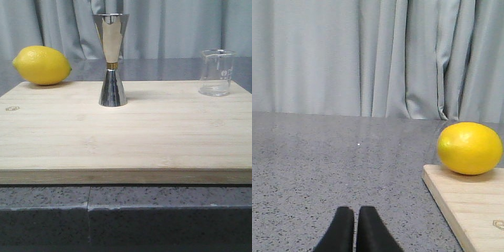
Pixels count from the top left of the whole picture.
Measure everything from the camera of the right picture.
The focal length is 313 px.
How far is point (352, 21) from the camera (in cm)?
67.4
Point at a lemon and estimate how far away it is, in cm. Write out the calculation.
Pixel: (470, 148)
Edge pixels: (437, 148), (502, 148)
Apparent span = 502 - 437 = 65 px
True span ≈ 7.5 cm
Distance from the camera = focal length × true span / apparent span = 313 × 7.5 / 65 = 36.1 cm
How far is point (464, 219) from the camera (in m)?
0.295
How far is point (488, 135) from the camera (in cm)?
36.8
